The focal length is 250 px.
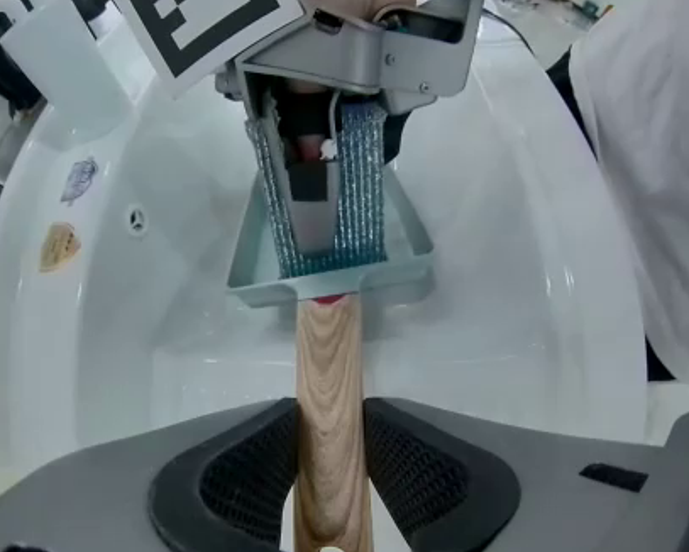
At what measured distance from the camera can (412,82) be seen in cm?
10.5

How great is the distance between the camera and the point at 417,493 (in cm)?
7.2

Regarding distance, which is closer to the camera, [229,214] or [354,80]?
[354,80]

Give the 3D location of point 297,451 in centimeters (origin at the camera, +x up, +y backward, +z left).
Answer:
(-8.1, -10.3, 2.1)

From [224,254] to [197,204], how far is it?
0.07m

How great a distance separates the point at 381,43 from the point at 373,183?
8.4 cm

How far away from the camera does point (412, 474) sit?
0.07m

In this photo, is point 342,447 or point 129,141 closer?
point 342,447

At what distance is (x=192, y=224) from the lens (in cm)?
24.2

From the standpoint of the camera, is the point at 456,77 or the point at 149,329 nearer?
the point at 456,77

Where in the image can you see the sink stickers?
[61, 246]

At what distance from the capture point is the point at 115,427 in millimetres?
123

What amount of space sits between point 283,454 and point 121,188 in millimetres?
211

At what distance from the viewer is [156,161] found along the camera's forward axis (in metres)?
0.18

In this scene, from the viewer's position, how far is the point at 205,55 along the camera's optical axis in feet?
0.23

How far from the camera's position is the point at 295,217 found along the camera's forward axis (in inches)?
5.65

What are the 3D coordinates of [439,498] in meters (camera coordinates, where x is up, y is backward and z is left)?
(-0.068, -0.062, -0.030)

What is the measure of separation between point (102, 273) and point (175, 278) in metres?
0.08
